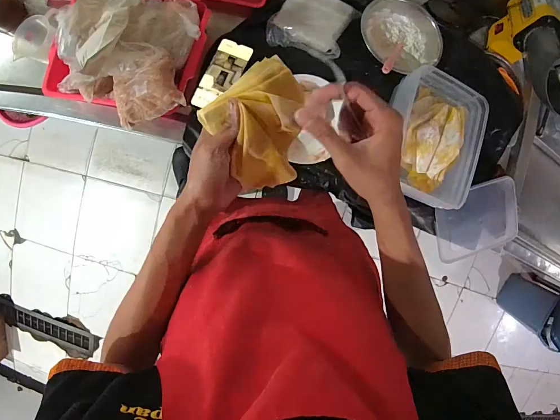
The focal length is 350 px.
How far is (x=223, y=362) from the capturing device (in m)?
0.253

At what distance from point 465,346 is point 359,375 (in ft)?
6.662

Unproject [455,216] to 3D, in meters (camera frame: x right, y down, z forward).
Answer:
(0.394, 0.003, 0.717)

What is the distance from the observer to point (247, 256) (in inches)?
15.16

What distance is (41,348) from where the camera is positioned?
1.490m

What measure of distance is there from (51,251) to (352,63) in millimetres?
1596

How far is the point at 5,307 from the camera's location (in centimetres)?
145.7

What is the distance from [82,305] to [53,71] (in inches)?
52.87

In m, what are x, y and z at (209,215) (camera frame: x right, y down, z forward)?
(-0.082, 0.006, 0.400)

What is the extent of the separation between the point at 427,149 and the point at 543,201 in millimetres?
616

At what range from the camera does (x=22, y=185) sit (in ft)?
4.697

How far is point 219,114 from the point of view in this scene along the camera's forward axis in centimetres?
36.8

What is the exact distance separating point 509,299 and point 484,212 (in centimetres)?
144.5

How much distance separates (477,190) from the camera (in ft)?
2.301

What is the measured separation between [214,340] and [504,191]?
0.742m

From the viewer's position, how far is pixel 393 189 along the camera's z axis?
13.87 inches

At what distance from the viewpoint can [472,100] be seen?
60.4 cm

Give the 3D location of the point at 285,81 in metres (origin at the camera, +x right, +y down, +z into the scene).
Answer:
(0.007, -0.147, 0.379)
